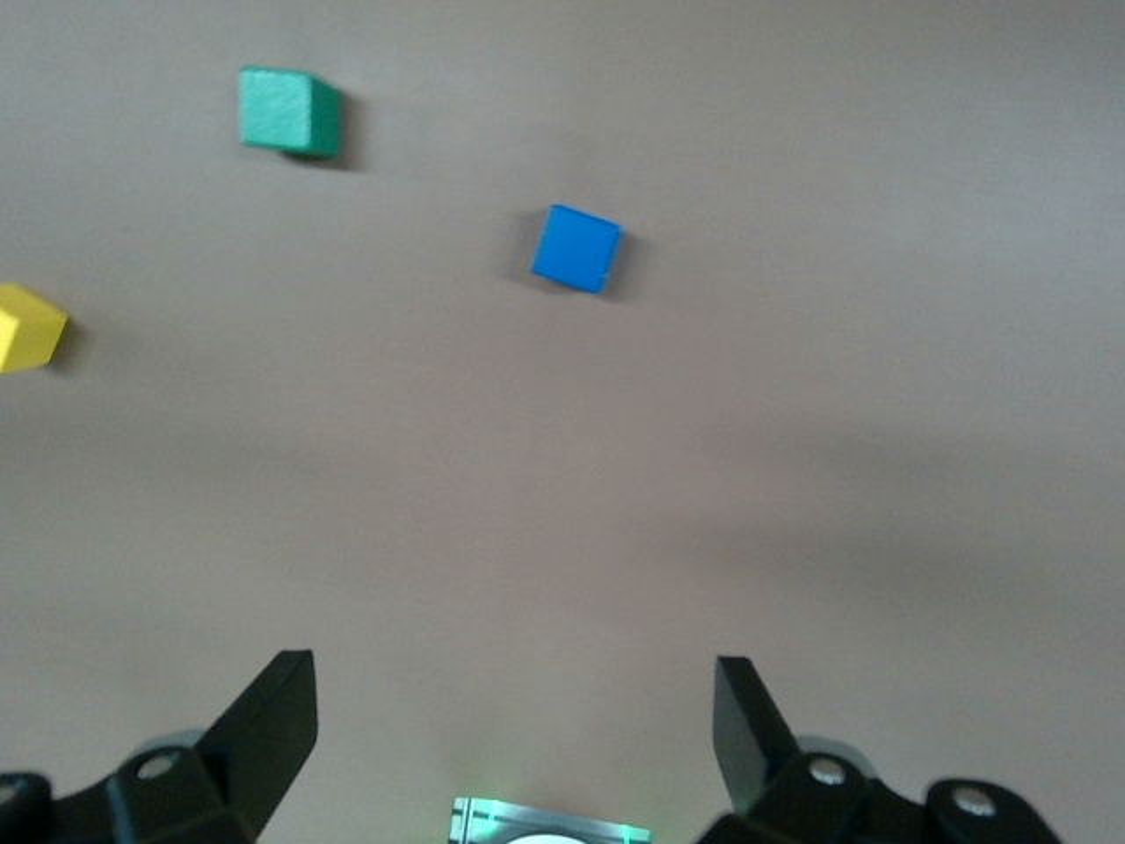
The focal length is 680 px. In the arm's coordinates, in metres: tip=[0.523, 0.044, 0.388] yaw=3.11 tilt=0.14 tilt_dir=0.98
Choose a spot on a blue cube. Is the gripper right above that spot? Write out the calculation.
Blue cube: pixel (580, 241)
Where the gripper would land: (586, 383)
Offset right in the image ≈ -0.001 m
Offset up in the image ≈ 0.109 m
Image right, in the arm's axes = (cos(yaw), sin(yaw)) = (cos(3.11), sin(3.11)) = (-1.000, 0.032)
Image up, in the arm's axes = (-sin(yaw), cos(yaw)) = (-0.032, -1.000)
Move = offset right × image right + offset up × image up = -0.001 × (-1.000, 0.032) + 0.109 × (-0.032, -1.000) = (-0.002, -0.109) m
Goal = tip + move = (0.523, 0.044) + (-0.002, -0.109) = (0.521, -0.065) m
Distance to move = √((-0.002)² + (-0.109)²) = 0.109 m
Lined up (within 0.02 m)? 0.109 ≥ 0.02, so no
